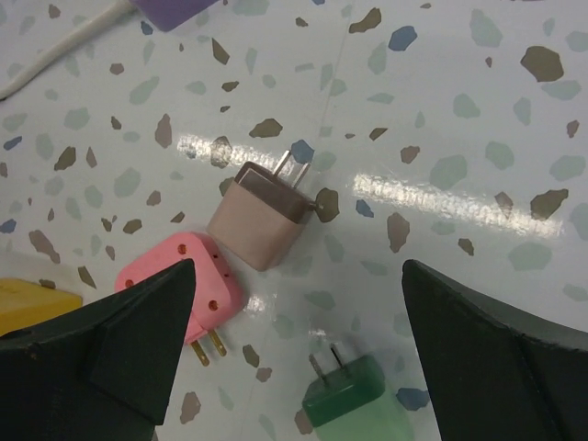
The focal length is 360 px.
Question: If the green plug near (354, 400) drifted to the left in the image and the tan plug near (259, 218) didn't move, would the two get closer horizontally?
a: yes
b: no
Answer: a

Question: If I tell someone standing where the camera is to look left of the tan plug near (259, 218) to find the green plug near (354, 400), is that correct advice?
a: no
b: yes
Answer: a

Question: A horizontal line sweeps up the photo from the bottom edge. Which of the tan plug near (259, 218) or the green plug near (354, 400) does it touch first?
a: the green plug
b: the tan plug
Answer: a

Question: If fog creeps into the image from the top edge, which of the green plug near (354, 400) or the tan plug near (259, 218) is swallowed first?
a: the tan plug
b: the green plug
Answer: a

